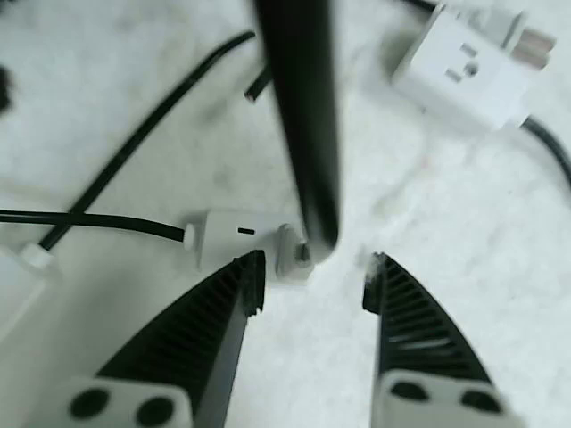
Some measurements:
Prompt: the depth at the white plug @ (x=460, y=71)?
Response: 15.6 cm

Prompt: need width of the white plug @ (x=460, y=71)
Response: 4.6 cm

